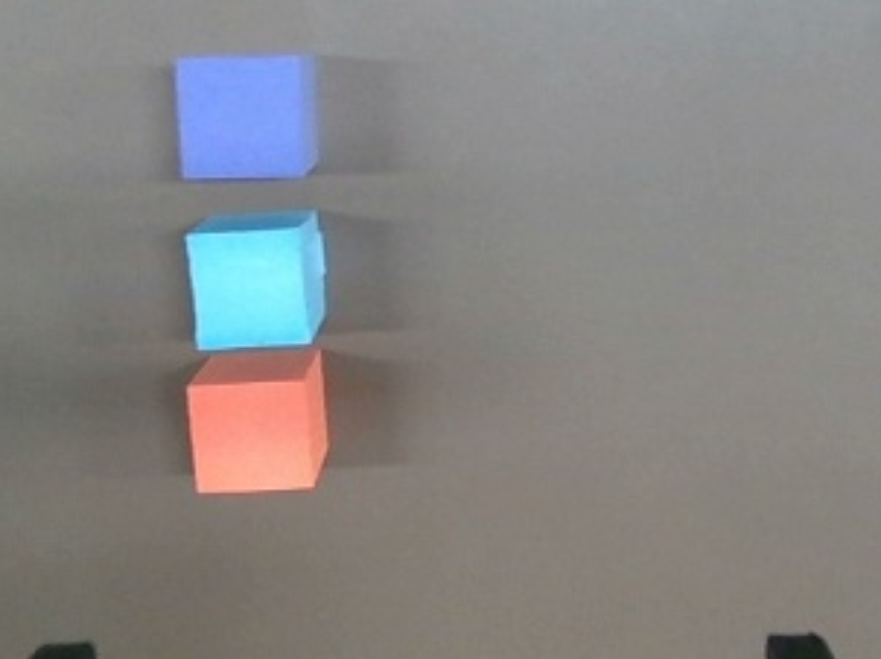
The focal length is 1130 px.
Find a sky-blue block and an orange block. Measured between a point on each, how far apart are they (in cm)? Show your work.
Sky-blue block: at (258, 263), depth ~ 58.4 cm
Orange block: at (252, 400), depth ~ 58.9 cm
Difference in the image plane ~ 7.2 cm
Depth difference = 58.9 - 58.4 = 0.5 cm
Straight-line distance = sqrt(difference in the image plane**2 + depth difference**2) = sqrt(7.2**2 + 0.5**2) = 7.2 cm
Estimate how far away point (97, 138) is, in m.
0.620
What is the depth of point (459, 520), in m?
0.670
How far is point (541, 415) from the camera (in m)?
0.657
